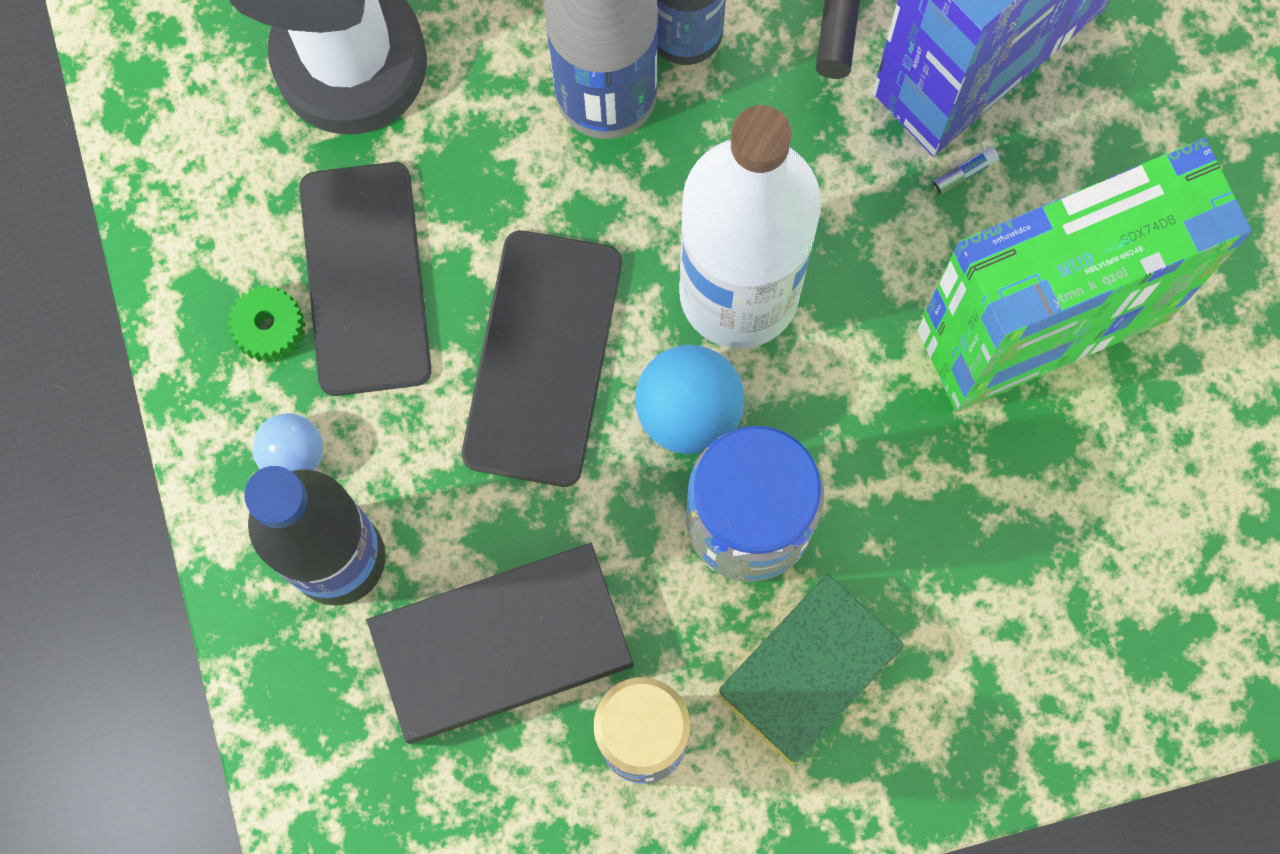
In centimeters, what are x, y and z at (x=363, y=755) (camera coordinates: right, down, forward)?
(-16.8, 19.9, 134.1)

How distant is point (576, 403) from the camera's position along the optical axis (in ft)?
4.511

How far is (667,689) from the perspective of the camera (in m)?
1.216

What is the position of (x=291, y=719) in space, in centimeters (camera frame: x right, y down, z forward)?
(-21.2, 17.8, 134.6)

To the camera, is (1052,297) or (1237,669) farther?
(1237,669)

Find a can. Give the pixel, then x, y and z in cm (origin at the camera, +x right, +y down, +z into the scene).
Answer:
[642,729], at (0.1, 16.5, 121.0)

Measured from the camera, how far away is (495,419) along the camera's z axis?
1373 millimetres

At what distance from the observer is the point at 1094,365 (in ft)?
4.546

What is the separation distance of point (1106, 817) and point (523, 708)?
40.69 inches

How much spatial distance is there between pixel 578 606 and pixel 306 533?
8.25 inches

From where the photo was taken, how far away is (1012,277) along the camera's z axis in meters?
1.192

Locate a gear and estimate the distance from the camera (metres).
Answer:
(262, 310), 1.377 metres

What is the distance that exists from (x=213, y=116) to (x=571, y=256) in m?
0.250

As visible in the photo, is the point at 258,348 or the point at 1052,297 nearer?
the point at 1052,297

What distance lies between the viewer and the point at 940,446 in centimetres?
137.6

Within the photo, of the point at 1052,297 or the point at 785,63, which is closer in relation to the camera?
the point at 1052,297

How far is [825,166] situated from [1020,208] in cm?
12.7

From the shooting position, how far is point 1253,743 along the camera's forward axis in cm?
133.8

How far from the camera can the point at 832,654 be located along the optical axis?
1321 mm
